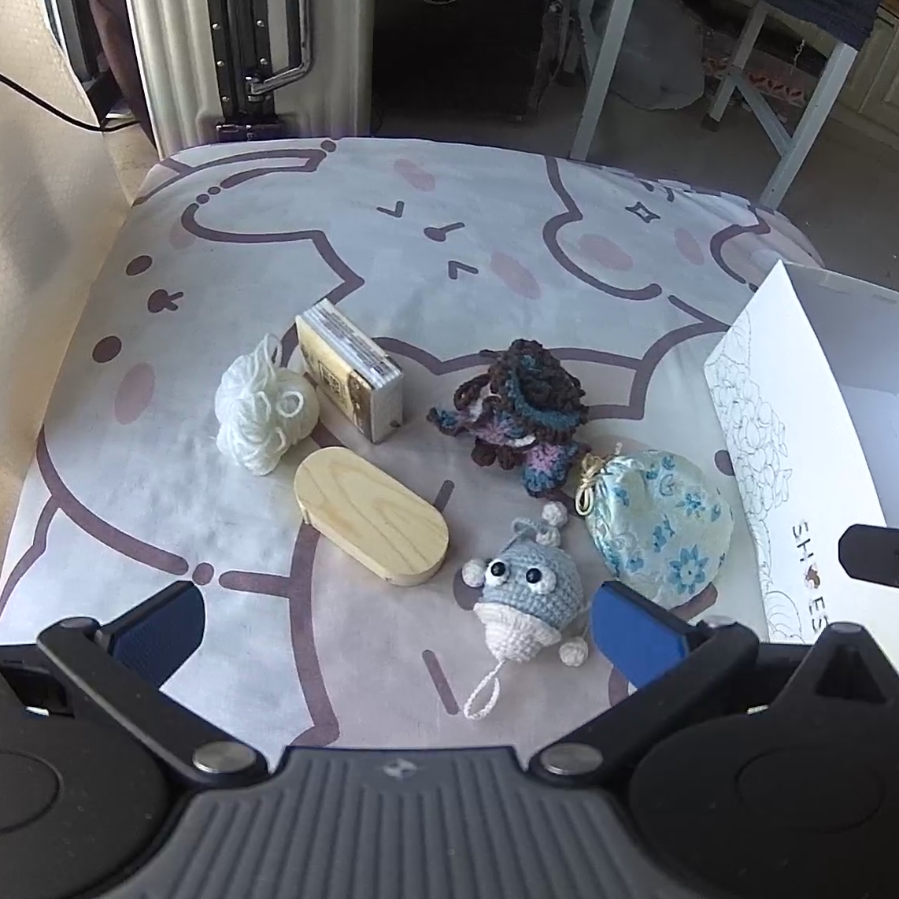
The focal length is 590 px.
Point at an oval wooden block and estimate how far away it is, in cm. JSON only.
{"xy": [392, 530], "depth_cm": 30.4}
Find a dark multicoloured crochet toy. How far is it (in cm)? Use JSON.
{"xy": [523, 410], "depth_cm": 30.3}
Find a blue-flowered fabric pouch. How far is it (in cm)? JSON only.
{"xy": [659, 523], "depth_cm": 30.5}
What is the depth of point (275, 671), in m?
0.28
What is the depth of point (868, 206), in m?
0.94
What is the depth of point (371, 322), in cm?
40.1
